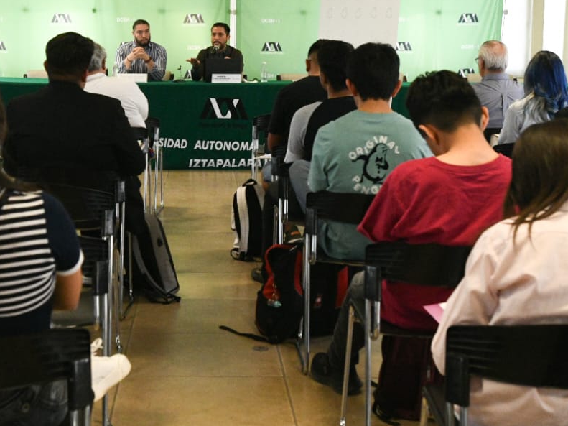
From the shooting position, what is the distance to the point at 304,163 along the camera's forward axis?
4067 millimetres

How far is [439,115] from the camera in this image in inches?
108

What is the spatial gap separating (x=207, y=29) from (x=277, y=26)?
897 millimetres

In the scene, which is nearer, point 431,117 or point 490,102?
point 431,117

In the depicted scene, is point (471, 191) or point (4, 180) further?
point (471, 191)

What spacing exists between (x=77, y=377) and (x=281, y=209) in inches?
99.8

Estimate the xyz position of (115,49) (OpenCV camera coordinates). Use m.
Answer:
(-2.12, -2.05, 11.98)

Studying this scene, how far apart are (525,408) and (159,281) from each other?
277 cm

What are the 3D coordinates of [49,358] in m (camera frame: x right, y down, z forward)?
(-0.42, 0.26, 1.69)

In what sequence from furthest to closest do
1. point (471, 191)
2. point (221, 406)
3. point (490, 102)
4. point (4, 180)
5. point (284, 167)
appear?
point (490, 102) > point (284, 167) > point (221, 406) > point (471, 191) > point (4, 180)

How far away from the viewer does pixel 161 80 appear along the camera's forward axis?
29.2ft

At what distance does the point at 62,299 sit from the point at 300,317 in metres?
2.07

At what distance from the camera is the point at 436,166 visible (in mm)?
2657

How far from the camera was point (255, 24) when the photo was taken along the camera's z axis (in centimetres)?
1211

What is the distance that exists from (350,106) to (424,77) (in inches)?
47.5

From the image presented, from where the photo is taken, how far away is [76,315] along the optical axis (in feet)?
10.7

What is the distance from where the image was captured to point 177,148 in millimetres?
8711

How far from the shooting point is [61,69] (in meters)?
3.57

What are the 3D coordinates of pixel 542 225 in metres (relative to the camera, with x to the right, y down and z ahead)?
(0.50, 0.02, 1.91)

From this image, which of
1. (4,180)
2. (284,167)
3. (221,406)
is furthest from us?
(284,167)

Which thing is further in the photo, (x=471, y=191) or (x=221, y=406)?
(x=221, y=406)

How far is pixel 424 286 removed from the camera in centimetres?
259

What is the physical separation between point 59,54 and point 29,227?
1.86 metres
